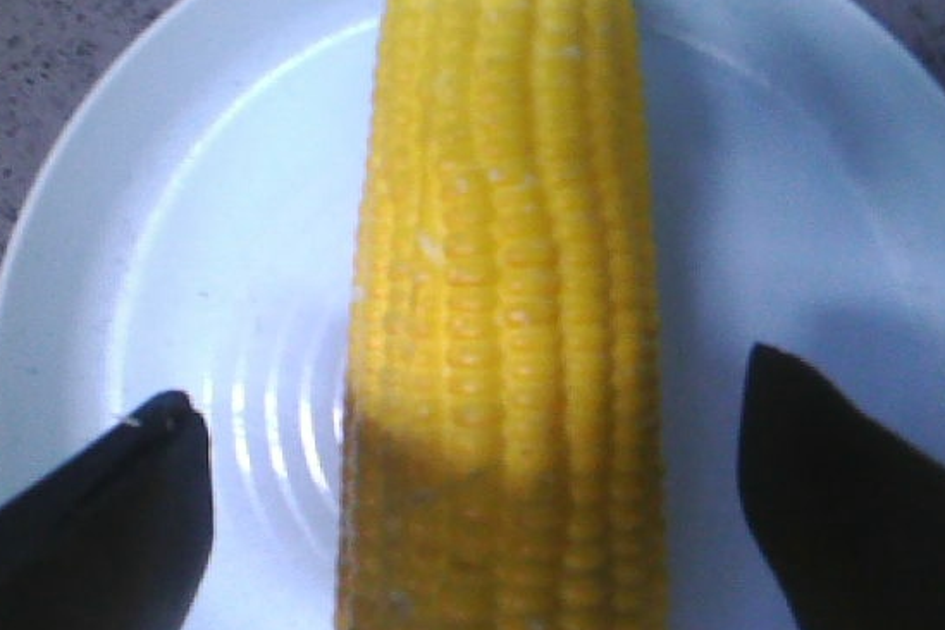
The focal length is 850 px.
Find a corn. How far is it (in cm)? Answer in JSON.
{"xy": [501, 501], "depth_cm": 10.8}
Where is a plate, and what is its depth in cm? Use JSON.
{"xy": [839, 226], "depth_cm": 14.7}
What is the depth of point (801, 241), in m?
0.150
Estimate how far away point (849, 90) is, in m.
0.141
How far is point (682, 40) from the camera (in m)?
0.152
